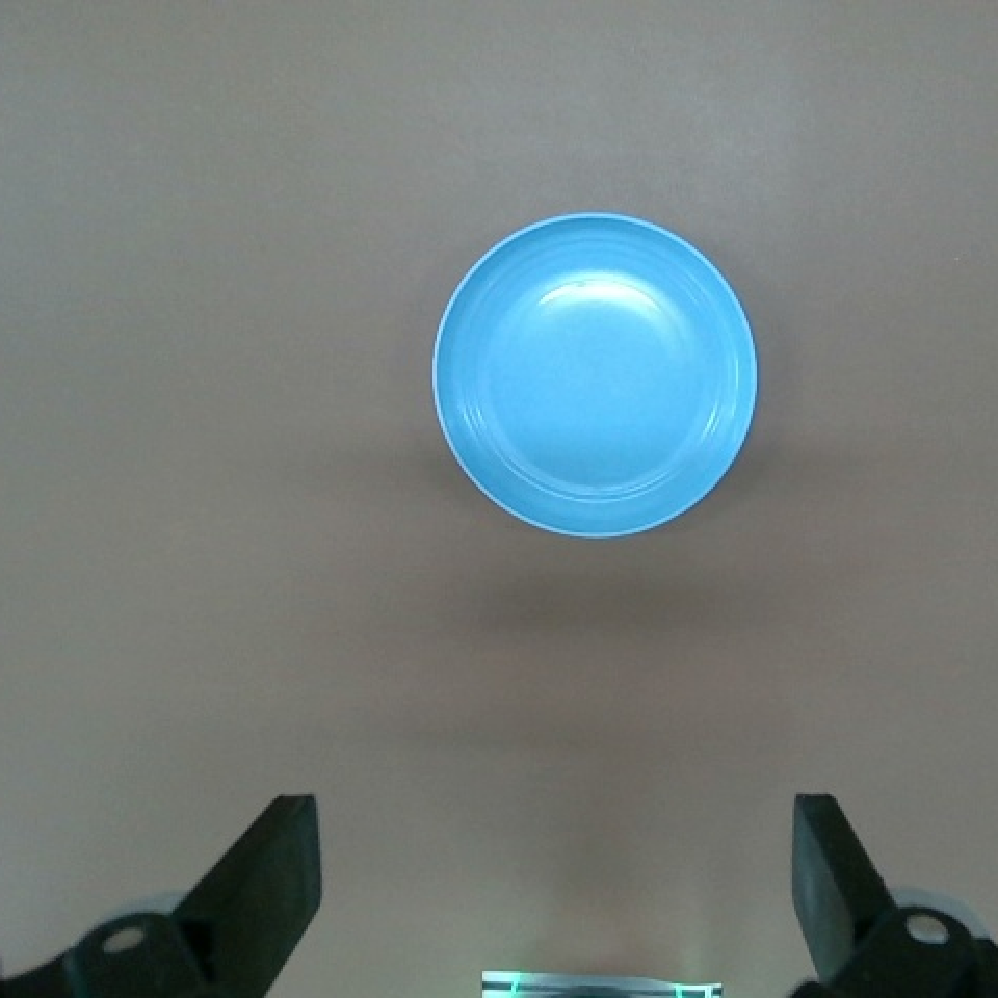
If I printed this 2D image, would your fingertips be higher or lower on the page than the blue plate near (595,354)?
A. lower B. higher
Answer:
A. lower
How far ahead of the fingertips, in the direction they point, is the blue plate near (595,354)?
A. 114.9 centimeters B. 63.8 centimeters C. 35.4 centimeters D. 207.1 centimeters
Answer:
C. 35.4 centimeters
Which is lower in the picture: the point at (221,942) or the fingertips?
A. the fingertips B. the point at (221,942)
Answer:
B. the point at (221,942)
